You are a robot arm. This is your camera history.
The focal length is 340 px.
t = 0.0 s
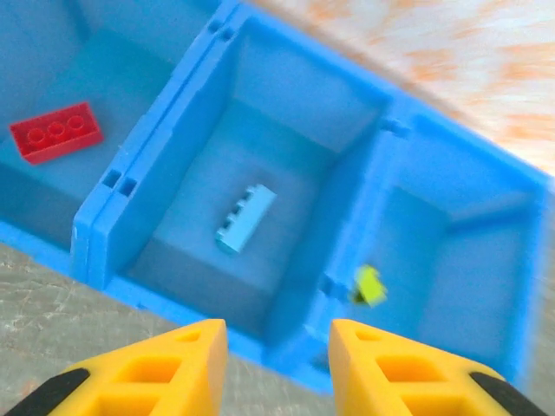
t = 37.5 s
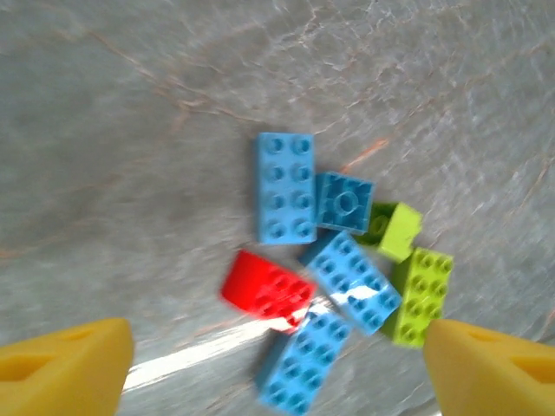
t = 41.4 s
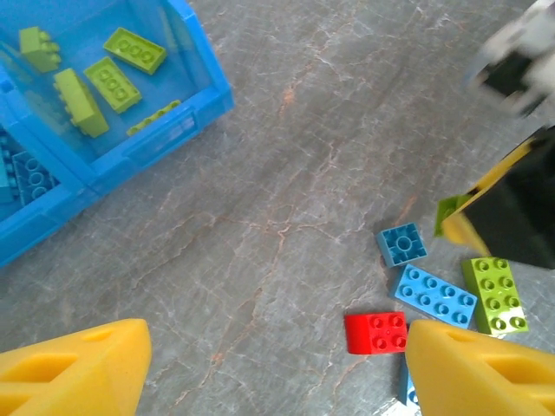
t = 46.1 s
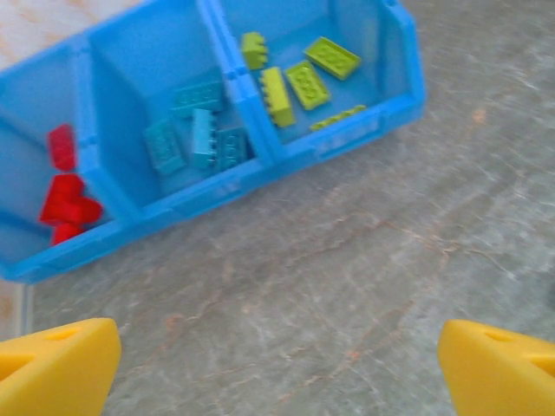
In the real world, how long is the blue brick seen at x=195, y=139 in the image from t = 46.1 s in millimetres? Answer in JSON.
{"estimate_mm": 71}
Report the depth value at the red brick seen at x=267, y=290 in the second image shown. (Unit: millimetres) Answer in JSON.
{"estimate_mm": 194}
